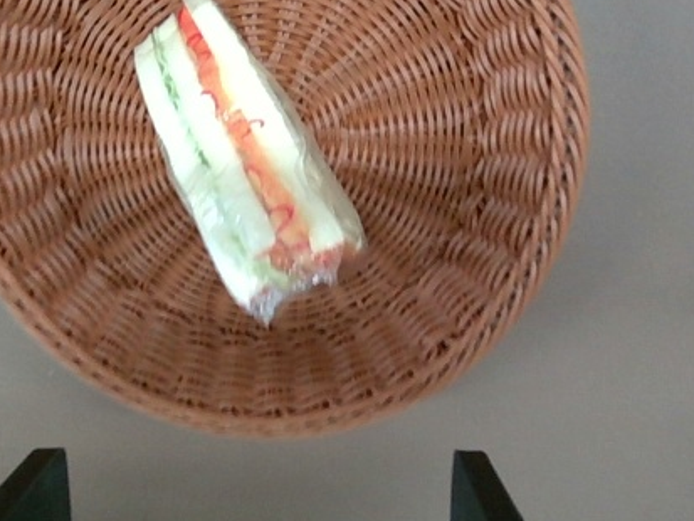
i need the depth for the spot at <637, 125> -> 0.347 m
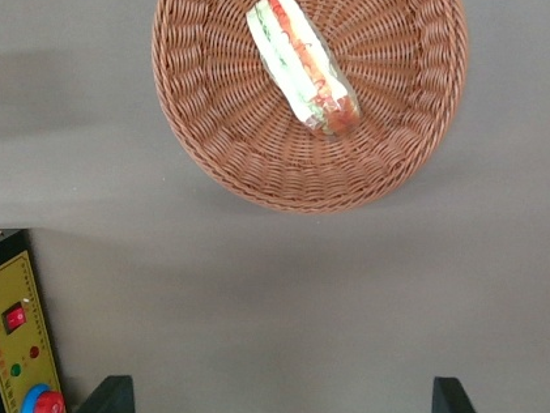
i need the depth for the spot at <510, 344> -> 0.583 m
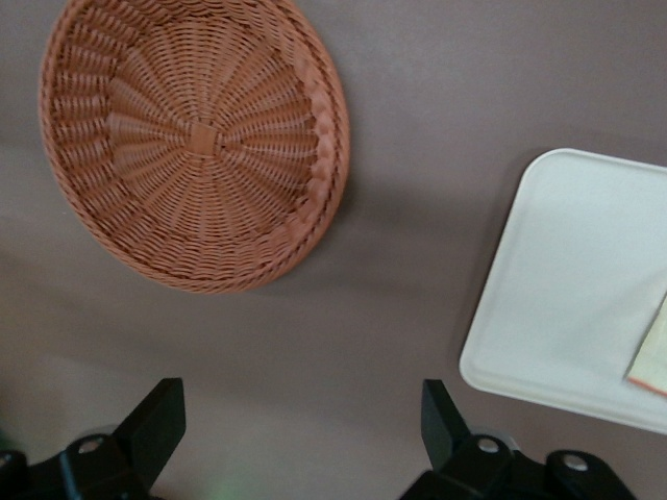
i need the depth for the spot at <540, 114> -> 0.359 m
